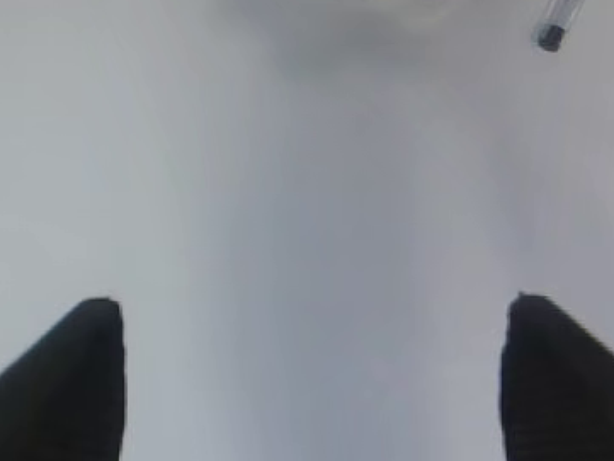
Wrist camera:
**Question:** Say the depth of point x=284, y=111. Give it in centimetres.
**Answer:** 32.3 centimetres.

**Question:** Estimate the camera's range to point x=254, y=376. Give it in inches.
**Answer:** 12.7 inches.

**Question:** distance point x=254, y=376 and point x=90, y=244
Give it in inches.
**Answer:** 3.1 inches.

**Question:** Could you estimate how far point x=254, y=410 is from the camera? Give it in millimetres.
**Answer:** 322 millimetres.

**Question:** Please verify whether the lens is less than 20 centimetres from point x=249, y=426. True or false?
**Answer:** False.

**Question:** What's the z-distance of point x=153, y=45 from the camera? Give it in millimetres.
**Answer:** 312 millimetres.

